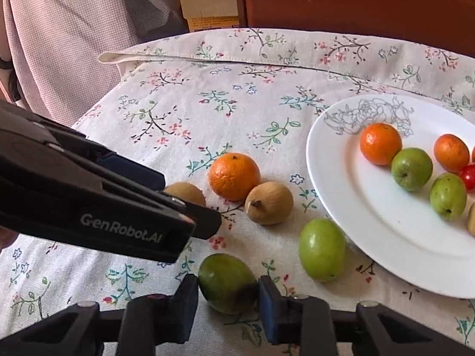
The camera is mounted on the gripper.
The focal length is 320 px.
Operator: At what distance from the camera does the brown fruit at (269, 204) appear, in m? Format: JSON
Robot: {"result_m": 0.188}
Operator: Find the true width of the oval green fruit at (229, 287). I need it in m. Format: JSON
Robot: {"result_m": 0.024}
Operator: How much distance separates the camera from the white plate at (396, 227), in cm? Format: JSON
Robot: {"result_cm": 18.4}
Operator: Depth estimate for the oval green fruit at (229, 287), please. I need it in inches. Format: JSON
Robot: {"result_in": 5.3}
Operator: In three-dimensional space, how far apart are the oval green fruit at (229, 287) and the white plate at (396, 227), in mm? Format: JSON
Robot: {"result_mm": 120}
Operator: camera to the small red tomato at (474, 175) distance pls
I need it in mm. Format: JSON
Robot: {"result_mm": 187}
